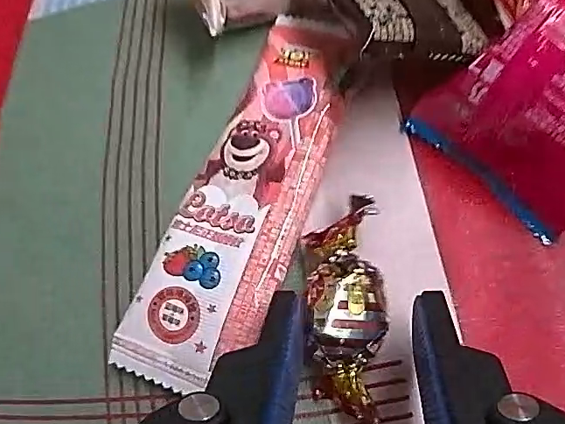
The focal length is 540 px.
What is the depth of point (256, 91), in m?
0.160
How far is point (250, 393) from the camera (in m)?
0.084
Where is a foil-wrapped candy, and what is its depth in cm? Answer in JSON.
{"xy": [345, 300], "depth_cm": 12.5}
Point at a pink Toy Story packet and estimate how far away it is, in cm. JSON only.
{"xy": [516, 115], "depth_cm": 13.9}
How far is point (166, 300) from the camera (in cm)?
12.8
